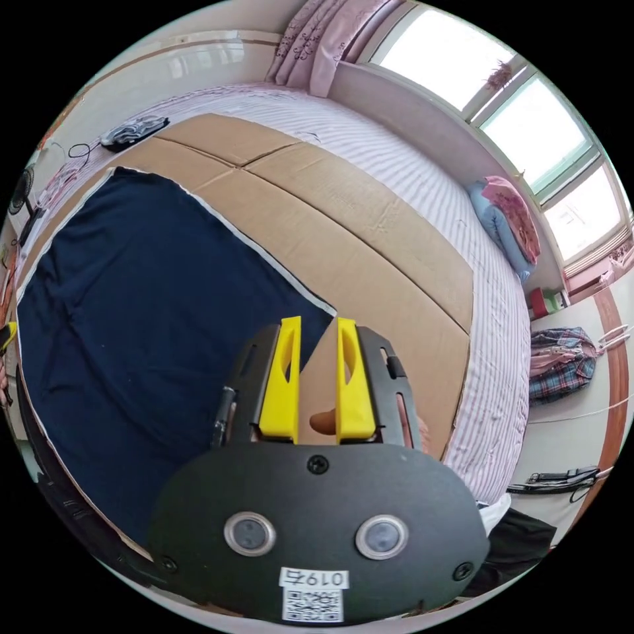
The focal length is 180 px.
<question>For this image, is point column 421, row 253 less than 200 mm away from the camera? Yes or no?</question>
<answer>no</answer>
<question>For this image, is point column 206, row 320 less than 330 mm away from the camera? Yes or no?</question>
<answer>yes</answer>
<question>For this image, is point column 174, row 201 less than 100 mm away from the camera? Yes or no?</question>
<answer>no</answer>
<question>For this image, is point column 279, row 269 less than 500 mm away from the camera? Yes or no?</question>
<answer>yes</answer>
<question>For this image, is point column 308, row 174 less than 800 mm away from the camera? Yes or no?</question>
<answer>yes</answer>
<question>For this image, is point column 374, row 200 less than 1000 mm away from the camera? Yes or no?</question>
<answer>yes</answer>
